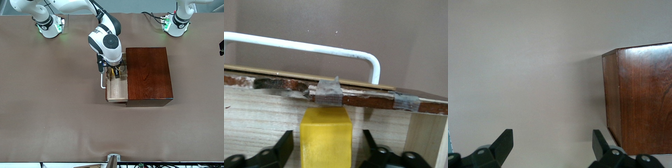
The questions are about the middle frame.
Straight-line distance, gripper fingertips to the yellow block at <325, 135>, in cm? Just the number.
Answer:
4.5
